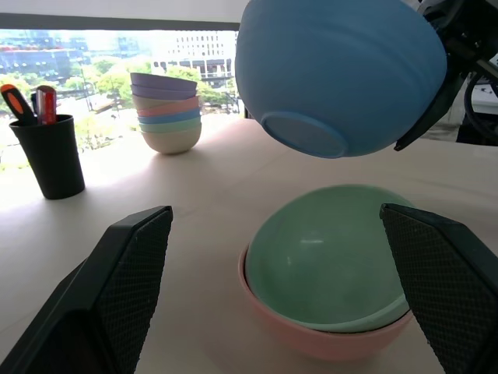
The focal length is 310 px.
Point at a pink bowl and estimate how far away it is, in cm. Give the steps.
Pixel: (189, 104)
Endpoints: (138, 116), (198, 102)
Span in pixels = √((198 - 138)² + (116 - 102)²) = 62 px
True span ≈ 11.9 cm
Distance = focal length · true span / span in pixels = 310 · 11.9 / 62 = 59.5 cm
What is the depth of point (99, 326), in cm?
5.8
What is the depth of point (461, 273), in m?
0.066
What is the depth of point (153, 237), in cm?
8.5
